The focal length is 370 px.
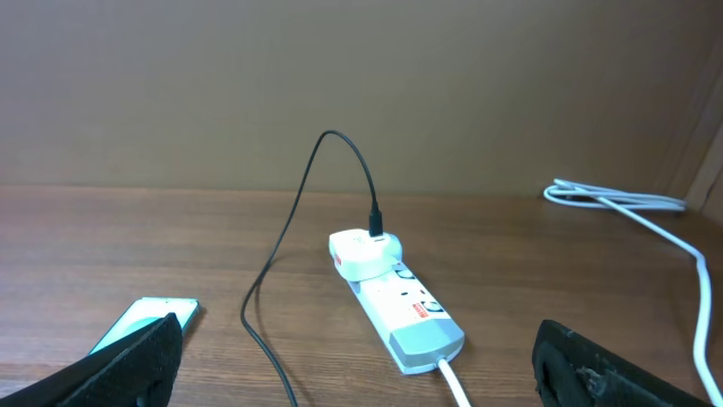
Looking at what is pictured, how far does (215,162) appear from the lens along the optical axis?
2.095 feet

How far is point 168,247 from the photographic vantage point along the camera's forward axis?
47.7 cm

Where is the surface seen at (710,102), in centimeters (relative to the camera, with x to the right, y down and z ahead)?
(56.0, -15.9, 57.8)

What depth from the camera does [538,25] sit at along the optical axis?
536 millimetres

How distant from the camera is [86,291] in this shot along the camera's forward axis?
394mm

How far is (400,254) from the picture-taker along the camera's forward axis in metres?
0.396

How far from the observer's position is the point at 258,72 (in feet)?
1.877

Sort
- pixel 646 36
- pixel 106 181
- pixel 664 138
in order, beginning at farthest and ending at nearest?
pixel 106 181, pixel 664 138, pixel 646 36

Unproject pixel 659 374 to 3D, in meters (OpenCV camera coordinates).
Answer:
(0.259, 0.148, 0.312)

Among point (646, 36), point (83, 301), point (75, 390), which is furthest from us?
point (646, 36)

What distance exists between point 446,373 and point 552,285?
206 mm

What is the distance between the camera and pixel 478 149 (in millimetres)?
620

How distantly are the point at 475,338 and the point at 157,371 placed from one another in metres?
0.317

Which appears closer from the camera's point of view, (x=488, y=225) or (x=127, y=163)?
(x=488, y=225)

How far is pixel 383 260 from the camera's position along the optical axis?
38.3 cm

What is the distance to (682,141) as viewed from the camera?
1.989 feet

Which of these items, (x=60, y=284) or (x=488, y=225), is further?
(x=488, y=225)

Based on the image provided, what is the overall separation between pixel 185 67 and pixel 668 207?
81.6 centimetres

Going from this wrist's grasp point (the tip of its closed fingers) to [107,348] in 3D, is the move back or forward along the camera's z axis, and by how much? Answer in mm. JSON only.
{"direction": "back", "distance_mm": 22}

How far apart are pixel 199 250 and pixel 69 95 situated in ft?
1.233

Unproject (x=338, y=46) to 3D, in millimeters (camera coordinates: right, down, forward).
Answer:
(-30, -236, 554)

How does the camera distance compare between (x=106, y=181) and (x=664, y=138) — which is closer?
(x=664, y=138)

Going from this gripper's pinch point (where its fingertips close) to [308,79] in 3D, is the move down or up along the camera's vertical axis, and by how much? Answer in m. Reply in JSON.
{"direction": "up", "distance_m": 0.228}

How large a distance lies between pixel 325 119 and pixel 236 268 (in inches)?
11.26

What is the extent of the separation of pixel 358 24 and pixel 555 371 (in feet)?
1.799

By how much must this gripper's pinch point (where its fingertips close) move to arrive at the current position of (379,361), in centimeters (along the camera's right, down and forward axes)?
(1.9, 10.4, 22.4)

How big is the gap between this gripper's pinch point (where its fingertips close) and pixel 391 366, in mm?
246
